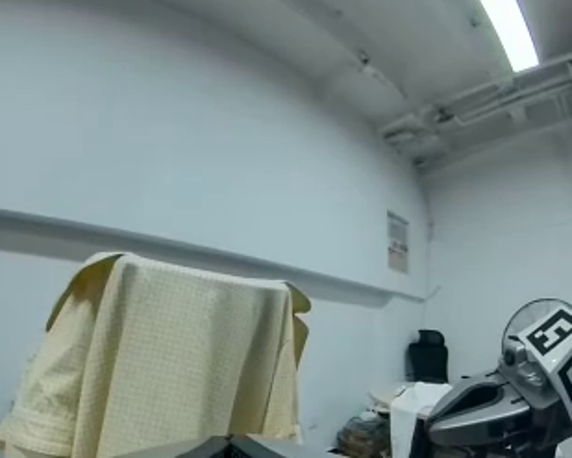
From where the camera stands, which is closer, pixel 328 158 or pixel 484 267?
pixel 328 158

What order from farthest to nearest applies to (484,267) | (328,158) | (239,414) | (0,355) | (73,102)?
(484,267)
(328,158)
(73,102)
(0,355)
(239,414)

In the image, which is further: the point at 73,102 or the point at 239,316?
the point at 73,102

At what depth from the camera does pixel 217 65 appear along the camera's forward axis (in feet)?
6.18

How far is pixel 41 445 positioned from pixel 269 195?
177.3 centimetres

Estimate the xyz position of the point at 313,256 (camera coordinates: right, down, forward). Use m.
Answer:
(0.200, 0.194, 2.022)

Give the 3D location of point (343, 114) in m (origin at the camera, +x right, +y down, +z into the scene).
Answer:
(0.565, -1.114, 2.767)

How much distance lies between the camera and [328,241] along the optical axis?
2.16 meters

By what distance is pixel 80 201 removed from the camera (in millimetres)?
1120

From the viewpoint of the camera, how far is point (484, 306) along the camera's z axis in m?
2.70

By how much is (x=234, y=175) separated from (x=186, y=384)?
1.56 m

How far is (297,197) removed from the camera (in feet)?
6.69

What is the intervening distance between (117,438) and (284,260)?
5.363ft

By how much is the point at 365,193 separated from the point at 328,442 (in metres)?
2.18

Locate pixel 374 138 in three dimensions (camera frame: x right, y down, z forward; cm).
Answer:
(95.2, -98.1, 306.8)

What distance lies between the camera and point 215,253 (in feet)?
5.12

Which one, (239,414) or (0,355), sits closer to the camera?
(239,414)

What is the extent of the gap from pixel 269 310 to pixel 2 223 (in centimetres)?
134.6

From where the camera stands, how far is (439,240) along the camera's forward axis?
333.0cm

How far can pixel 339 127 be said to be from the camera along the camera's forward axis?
2.65 meters

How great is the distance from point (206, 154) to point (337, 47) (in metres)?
1.51

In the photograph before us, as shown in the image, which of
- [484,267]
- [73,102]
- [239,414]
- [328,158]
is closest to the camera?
[239,414]

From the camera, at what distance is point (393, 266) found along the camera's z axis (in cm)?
273.9
